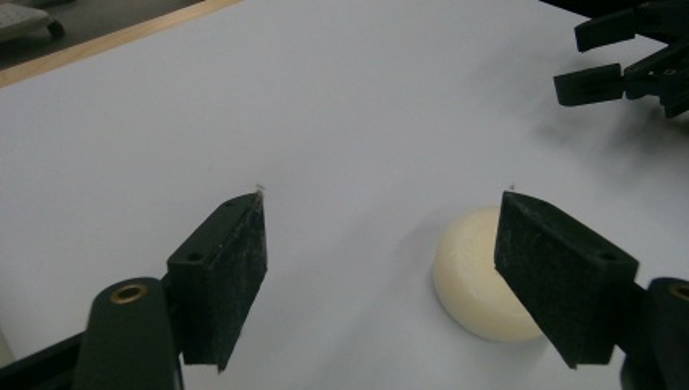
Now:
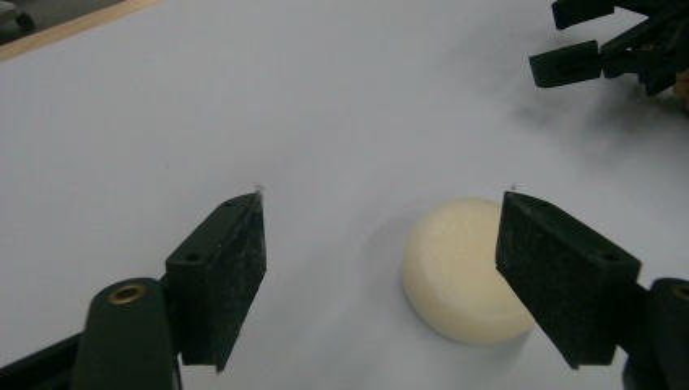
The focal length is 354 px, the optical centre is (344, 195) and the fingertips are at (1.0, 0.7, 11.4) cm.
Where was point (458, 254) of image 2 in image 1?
[488, 256]
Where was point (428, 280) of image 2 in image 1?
[461, 279]
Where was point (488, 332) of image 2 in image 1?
[516, 329]
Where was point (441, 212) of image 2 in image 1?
[471, 218]
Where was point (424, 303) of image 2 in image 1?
[456, 300]
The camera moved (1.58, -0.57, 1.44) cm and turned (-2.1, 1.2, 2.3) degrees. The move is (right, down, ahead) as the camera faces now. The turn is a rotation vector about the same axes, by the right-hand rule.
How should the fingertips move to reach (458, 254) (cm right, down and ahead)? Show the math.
In image 1: (488, 256)
Lens distortion: small
With the camera's turn undone = (488, 256) rotated by (2.1, -1.2, -2.3) degrees = (481, 237)
Disparity in x = 481 - 458 = 23 px
Pixels from centre = 481 - 344 = 137 px
Depth = (focal length × move right - pixels from centre × move ahead) / disparity = (354 × 1.58 - 137 × 1.44) / 23 = (559.32 - 197.28) / 23 = 362.04 / 23 = 15.7 cm
Right of the camera = (x - centre x) × depth / focal length = (458 - 344) × 15.7 / 354 = 5.1 cm
Down from the camera = (y - centre y) × depth / focal length = (254 - 195) × 15.7 / 354 = 2.6 cm
From the fingertips = (right, down, depth) - fingertips = (5.1, 2.6, 15.7) - (1.0, 0.7, 11.4) = (4.1, 1.9, 4.3) cm
Is that point where the fingertips would close? no
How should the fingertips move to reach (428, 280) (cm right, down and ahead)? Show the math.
In image 1: (461, 279)
Lens distortion: small
With the camera's turn undone = (461, 279) rotated by (2.1, -1.2, -2.3) degrees = (455, 260)
Disparity in x = 455 - 428 = 27 px
Pixels from centre = 455 - 344 = 111 px
Depth = (focal length × move right - pixels from centre × move ahead) / disparity = (354 × 1.58 - 111 × 1.44) / 27 = (559.32 - 159.84) / 27 = 399.48 / 27 = 14.8 cm
Right of the camera = (x - centre x) × depth / focal length = (428 - 344) × 14.8 / 354 = 3.5 cm
Down from the camera = (y - centre y) × depth / focal length = (280 - 195) × 14.8 / 354 = 3.6 cm
From the fingertips = (right, down, depth) - fingertips = (3.5, 3.6, 14.8) - (1.0, 0.7, 11.4) = (2.5, 2.9, 3.4) cm
Is that point where the fingertips would close? no
